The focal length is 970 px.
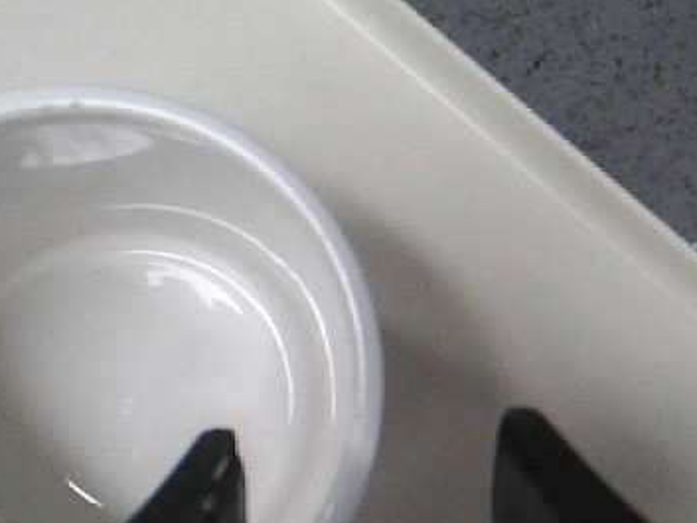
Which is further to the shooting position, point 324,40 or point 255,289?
point 324,40

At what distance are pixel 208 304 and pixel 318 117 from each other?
0.058 metres

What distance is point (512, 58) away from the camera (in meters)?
0.262

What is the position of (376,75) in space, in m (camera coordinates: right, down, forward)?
(0.007, -0.049, 0.254)

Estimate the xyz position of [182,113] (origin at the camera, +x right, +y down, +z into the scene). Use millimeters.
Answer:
(-28, -25, 162)

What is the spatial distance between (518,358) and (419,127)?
65mm

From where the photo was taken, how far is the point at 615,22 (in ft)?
0.879

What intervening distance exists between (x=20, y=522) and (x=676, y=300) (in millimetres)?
166

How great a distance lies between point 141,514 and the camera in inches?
3.65

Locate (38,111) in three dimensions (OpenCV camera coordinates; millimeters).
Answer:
(-51, -25, 159)

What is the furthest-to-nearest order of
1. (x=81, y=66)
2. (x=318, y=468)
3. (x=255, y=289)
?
(x=81, y=66)
(x=255, y=289)
(x=318, y=468)

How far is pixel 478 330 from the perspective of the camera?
0.244 meters

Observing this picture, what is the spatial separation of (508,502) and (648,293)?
0.158 m

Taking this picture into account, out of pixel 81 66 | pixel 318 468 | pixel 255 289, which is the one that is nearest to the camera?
pixel 318 468

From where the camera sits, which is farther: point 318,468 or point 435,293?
point 435,293

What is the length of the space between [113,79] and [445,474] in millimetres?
129

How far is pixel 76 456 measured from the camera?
221mm

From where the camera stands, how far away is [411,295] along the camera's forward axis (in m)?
0.244

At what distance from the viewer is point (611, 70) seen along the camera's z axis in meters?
0.265

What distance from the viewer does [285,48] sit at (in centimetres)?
25.3

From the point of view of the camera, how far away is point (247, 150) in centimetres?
16.4

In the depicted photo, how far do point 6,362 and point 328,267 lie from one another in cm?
9.6
